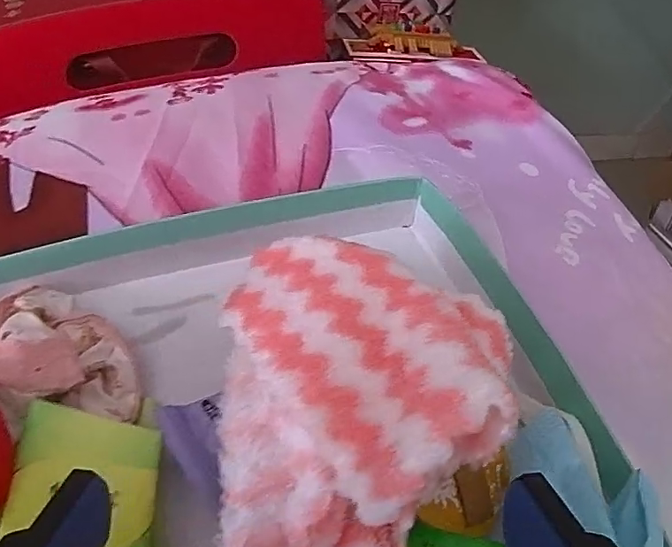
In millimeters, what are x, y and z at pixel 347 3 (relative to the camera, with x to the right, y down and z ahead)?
(15, -291, 536)

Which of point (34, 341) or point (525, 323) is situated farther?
point (525, 323)

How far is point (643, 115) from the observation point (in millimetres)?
1208

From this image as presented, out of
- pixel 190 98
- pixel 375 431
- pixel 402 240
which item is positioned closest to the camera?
pixel 375 431

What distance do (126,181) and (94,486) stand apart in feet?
0.743

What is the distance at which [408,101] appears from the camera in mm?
374

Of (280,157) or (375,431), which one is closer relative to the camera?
(375,431)

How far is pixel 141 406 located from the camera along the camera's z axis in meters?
0.187

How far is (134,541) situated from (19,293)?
4.77 inches

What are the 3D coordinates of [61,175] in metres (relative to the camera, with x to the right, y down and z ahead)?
(-0.159, -0.060, 0.286)

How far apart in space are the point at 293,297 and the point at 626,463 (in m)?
0.131

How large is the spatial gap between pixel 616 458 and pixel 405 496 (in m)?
0.107

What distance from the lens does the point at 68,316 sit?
0.632 ft

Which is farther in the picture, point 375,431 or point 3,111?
point 3,111

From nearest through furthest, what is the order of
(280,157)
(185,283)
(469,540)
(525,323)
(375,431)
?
1. (375,431)
2. (469,540)
3. (525,323)
4. (185,283)
5. (280,157)

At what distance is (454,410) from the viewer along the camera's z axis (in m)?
0.112

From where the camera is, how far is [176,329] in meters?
0.220

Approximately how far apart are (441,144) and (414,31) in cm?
29.8

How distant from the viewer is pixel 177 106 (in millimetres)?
342

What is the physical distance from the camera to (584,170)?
35.0cm

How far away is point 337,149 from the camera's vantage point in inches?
12.70

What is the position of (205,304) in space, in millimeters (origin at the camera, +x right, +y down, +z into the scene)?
(-56, 13, 231)

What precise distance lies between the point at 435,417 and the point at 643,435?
0.160 metres
